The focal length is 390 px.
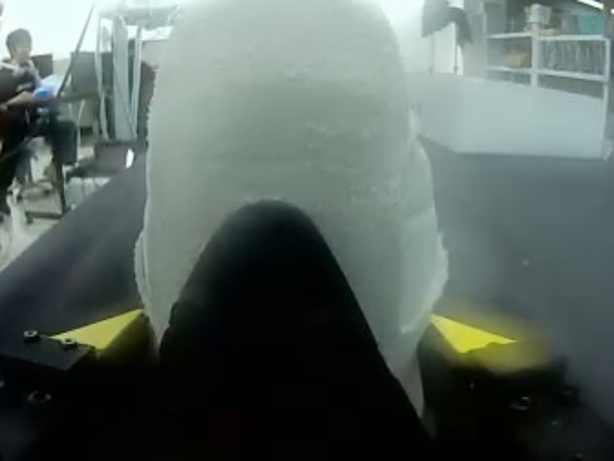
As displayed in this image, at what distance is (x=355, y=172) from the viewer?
78 mm

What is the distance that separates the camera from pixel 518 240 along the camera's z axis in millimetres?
227

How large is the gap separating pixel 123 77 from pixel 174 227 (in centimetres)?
222.7

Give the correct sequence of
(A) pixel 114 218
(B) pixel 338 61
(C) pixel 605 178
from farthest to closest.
1. (C) pixel 605 178
2. (A) pixel 114 218
3. (B) pixel 338 61

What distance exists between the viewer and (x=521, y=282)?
0.179 metres

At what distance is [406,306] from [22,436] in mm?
90

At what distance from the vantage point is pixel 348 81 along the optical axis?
0.072 meters

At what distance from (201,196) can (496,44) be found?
18.468ft

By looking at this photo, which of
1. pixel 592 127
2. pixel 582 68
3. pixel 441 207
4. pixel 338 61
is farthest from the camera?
pixel 582 68

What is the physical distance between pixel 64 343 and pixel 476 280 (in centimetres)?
17.8

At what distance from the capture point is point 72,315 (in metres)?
0.144

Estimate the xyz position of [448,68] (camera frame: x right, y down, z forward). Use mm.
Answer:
(1912, -2087, 4548)

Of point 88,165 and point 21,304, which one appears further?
point 88,165

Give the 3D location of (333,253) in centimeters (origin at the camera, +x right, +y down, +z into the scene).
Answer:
(0.5, 0.5, 8.0)

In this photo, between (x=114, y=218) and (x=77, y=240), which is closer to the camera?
(x=77, y=240)

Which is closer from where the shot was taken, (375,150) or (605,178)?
(375,150)

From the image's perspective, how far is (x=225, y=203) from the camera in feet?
0.258

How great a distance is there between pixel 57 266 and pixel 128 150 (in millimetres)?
1910

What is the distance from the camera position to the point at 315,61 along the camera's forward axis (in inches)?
2.79

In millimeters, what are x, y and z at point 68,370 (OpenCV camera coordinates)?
(-46, 29, 63)

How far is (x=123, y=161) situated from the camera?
1837mm

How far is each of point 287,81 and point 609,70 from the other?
12.148 feet

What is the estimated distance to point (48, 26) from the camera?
125.82 inches
